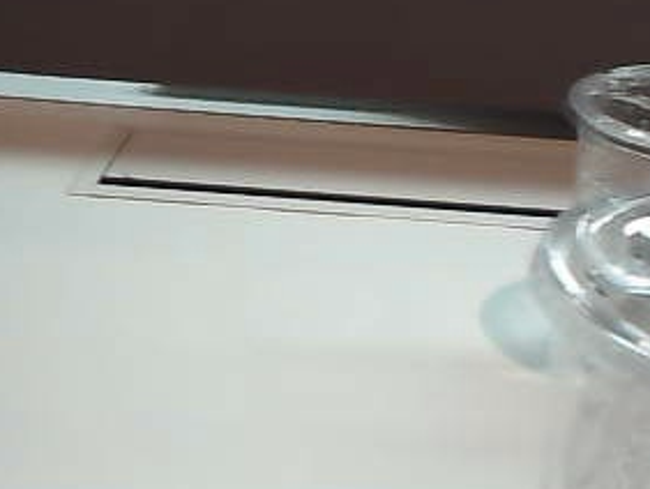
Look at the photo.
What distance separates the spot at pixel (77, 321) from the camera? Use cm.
49.1 centimeters.
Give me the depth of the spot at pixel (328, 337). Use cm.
48.9 centimeters.
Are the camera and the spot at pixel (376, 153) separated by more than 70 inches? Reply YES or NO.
NO.
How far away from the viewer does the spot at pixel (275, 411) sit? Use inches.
17.0 inches.
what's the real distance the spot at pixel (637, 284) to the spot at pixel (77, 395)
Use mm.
284 millimeters.
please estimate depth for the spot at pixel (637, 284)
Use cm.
21.2 centimeters.
